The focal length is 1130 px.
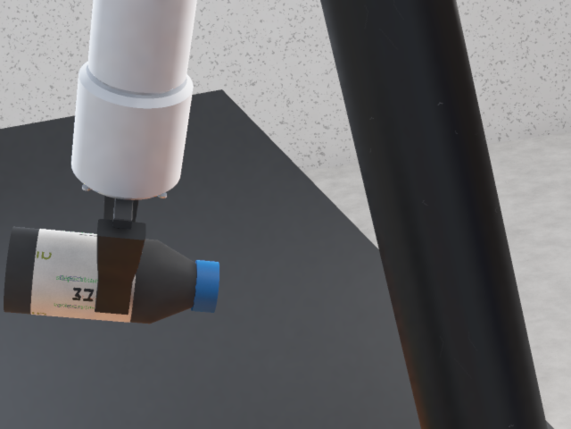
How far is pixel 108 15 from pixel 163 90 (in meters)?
0.047

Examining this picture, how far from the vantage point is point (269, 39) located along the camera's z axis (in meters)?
3.741

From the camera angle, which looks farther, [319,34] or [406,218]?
[319,34]

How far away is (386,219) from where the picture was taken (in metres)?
0.421

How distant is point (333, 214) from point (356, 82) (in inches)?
34.35

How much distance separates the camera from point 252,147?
1.615 m

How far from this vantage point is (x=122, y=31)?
0.546 meters

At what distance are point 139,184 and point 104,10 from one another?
3.71 inches

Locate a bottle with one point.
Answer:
[72, 279]

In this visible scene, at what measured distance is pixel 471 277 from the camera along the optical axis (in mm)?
416

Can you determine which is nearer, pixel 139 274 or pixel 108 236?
pixel 108 236

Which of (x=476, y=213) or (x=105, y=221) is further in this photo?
(x=105, y=221)

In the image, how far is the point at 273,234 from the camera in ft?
4.085

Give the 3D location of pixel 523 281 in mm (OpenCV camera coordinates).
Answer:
(574, 163, 2735)

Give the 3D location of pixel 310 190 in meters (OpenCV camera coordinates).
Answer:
(0.031, -0.029, 1.380)

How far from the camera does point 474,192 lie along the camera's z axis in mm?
414

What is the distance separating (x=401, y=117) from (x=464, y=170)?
30mm

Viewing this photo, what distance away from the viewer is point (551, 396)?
219.1 centimetres
